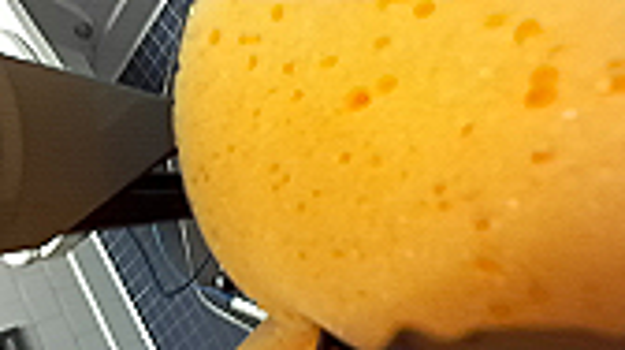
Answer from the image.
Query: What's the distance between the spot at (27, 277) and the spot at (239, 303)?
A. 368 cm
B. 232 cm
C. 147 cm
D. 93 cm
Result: D
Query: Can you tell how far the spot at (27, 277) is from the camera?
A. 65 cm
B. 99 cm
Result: B
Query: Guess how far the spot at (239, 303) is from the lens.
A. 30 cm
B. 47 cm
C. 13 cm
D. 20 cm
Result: B
